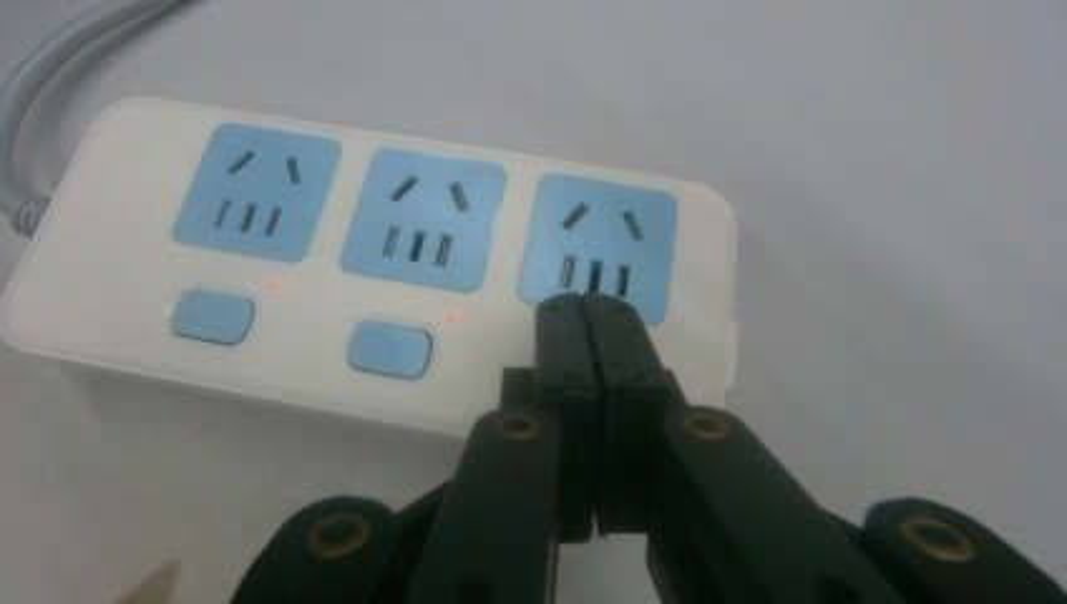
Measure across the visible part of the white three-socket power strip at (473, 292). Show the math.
Real span ≈ 16.5 cm
Edges: (45, 225), (733, 333)
Span in pixels = sqrt((733 - 45)^2 + (333 - 225)^2) = 696 px
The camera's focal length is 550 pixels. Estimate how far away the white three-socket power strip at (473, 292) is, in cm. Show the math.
Depth = focal length * real span / span in pixels = 550 * 16.5 / 696 = 13.0 cm
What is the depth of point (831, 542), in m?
0.05
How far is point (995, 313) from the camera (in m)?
0.16
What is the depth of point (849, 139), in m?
0.17
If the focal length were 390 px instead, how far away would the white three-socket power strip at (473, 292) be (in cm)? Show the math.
Depth = focal length * real span / span in pixels = 390 * 16.5 / 696 = 9.2 cm
